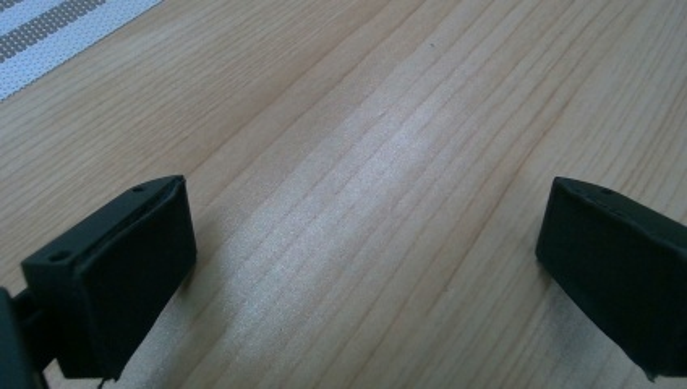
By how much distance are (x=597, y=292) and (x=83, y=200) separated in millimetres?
133

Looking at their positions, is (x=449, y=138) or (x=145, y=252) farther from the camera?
(x=449, y=138)

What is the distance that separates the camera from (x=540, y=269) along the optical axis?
0.317 feet

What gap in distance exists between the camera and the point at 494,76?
0.401 ft

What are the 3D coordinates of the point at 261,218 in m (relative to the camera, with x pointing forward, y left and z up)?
(0.101, 0.023, -0.007)

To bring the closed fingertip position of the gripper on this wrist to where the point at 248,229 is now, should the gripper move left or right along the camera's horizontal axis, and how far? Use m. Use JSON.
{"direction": "left", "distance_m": 0.037}

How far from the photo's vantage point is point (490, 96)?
4.68 inches

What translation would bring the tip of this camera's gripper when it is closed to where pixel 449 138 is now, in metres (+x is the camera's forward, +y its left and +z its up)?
(0.000, -0.024, 0.020)

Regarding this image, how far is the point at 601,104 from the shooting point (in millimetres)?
118

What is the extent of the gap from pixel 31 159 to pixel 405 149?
4.51 inches

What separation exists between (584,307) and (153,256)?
91mm

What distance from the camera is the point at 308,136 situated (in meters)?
0.11

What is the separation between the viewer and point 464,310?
0.09 meters

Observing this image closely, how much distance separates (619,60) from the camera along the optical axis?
0.13 meters

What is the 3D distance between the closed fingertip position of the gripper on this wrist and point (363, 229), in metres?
0.01

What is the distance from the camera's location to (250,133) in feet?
0.36

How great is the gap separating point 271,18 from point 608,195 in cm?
12.0

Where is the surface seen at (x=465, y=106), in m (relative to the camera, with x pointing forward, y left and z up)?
(0.117, -0.041, 0.030)

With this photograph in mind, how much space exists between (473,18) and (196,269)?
0.428ft

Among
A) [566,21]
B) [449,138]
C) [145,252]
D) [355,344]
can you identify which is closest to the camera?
[145,252]

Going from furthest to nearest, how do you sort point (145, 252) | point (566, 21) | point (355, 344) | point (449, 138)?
point (566, 21)
point (449, 138)
point (355, 344)
point (145, 252)

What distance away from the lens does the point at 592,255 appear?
0.07m

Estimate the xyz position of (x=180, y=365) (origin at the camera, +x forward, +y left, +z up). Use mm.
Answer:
(86, 40, -42)

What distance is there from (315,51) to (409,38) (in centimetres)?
3.5

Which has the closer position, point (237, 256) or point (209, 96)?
point (237, 256)

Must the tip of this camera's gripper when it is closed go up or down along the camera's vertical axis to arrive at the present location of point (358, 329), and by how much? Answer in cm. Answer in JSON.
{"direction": "down", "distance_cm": 3.3}

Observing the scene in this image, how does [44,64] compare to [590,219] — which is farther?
[44,64]
